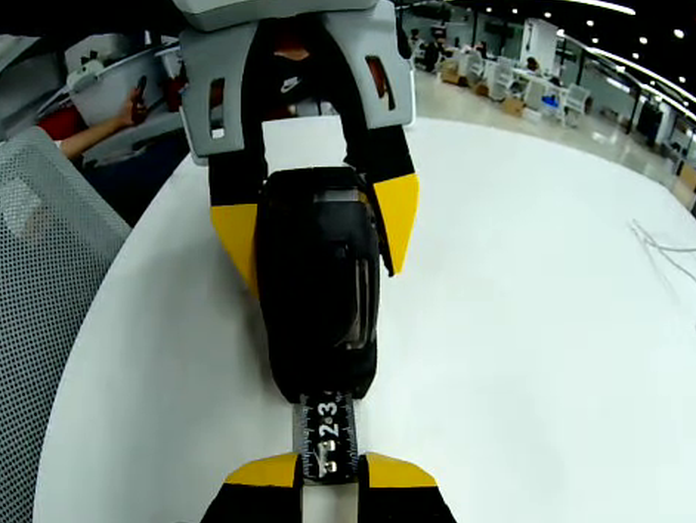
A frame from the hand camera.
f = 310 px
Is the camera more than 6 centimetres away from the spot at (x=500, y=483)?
yes
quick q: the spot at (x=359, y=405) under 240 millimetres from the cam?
yes
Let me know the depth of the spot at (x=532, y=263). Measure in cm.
Its depth is about 21.7 centimetres.
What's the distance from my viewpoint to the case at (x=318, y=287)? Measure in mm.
It's about 107 millimetres away.
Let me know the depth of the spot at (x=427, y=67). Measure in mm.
Roughly 4268 millimetres from the viewpoint.
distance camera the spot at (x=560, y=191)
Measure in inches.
Its depth is about 12.6 inches.
